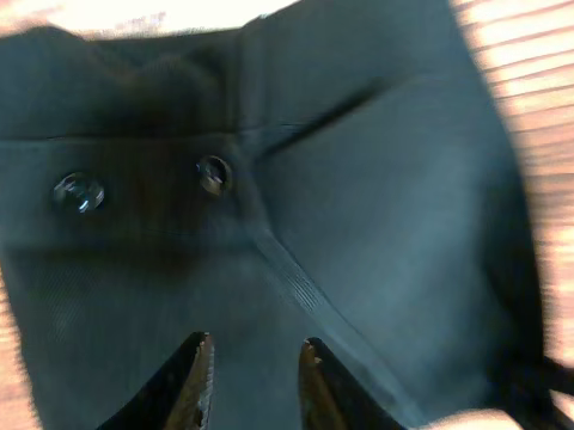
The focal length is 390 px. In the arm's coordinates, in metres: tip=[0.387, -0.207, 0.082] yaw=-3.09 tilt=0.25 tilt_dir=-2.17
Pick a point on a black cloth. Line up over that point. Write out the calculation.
Black cloth: at (359, 249)
Going straight down, the gripper lands at: (228, 244)
Error right in the image ≈ 0.062 m
Error up in the image ≈ -0.004 m
Image right, in the arm's axes = (cos(yaw), sin(yaw)) = (cos(-3.09), sin(-3.09)) = (-0.999, -0.052)
Image up, in the arm's axes = (-sin(yaw), cos(yaw)) = (0.052, -0.999)
Move = error right × image right + error up × image up = 0.062 × (-0.999, -0.052) + (-0.004) × (0.052, -0.999) = (-0.062, 0.001) m
Goal = tip + move = (0.387, -0.207) + (-0.062, 0.001) = (0.325, -0.206) m
Distance to move = √((-0.062)² + 0.001²) = 0.062 m
Lined up before moving (within 0.02 m)? 0.062 ≥ 0.02, so no
